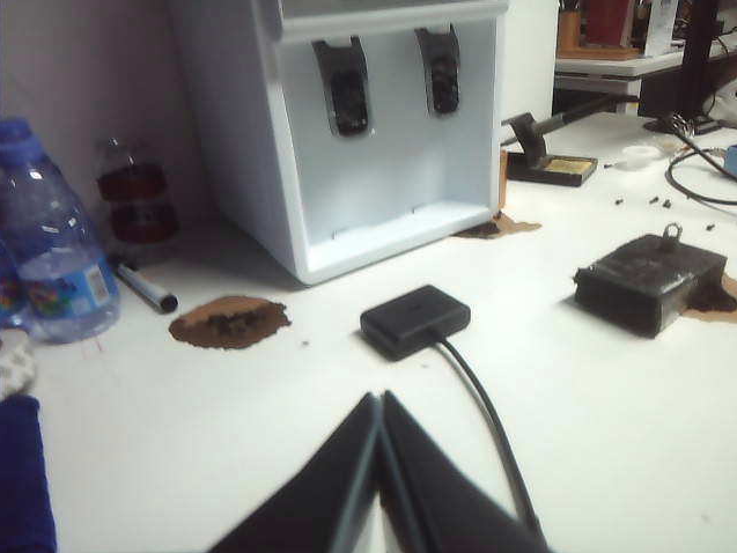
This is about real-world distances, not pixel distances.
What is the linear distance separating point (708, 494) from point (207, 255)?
19.84 inches

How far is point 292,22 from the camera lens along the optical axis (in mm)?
380

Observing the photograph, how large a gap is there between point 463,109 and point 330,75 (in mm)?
173

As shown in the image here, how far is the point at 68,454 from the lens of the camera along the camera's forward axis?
0.349 metres

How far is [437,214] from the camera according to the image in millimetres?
579

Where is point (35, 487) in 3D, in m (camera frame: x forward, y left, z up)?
(0.311, 0.195, -0.124)

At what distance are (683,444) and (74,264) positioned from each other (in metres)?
0.458

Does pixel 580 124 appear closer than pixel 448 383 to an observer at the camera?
No

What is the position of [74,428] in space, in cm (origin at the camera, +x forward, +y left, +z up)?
(37.0, 20.4, -10.6)

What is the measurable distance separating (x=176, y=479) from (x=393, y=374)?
15.6 cm

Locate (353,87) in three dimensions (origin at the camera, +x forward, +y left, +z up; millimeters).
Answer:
(448, 13, 161)

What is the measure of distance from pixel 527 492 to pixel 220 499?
0.564ft

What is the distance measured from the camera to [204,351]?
0.433 meters

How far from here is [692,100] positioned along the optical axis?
805 mm

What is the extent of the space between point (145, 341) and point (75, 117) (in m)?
0.274

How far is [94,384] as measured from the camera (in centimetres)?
41.0

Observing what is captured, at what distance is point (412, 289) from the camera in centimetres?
48.1

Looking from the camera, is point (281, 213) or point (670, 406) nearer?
point (670, 406)

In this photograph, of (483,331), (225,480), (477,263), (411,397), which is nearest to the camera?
(225,480)

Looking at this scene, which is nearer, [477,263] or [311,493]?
[311,493]

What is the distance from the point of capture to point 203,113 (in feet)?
1.905

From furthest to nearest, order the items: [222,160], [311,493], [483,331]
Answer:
[222,160], [483,331], [311,493]

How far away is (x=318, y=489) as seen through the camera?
0.071 m
